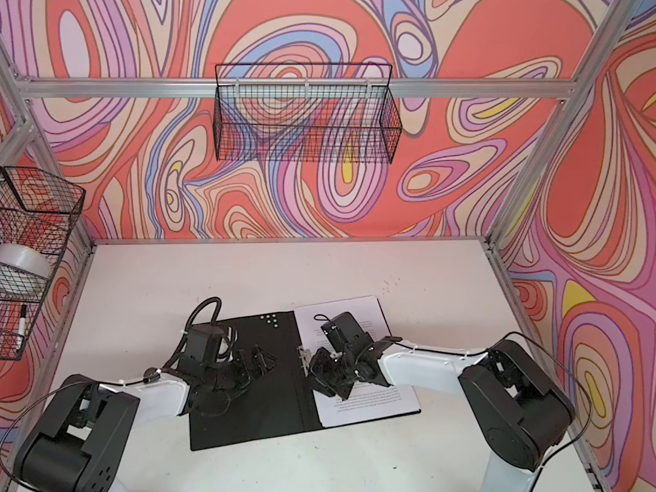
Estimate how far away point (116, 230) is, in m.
1.242
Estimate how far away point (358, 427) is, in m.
0.897
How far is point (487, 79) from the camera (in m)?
0.938
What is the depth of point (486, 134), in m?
1.042
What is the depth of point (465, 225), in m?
1.269
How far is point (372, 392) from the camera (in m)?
0.938
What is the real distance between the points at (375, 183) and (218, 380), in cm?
68.5
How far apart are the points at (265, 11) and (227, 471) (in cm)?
91.3
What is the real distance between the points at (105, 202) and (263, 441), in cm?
76.0
